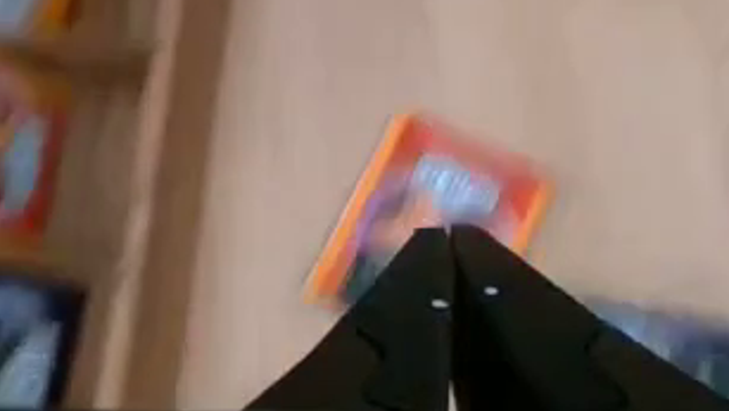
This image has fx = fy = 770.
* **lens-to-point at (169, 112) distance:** 260 millimetres
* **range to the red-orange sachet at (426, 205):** 283 millimetres
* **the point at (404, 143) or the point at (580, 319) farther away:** the point at (404, 143)
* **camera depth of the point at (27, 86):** 280 millimetres
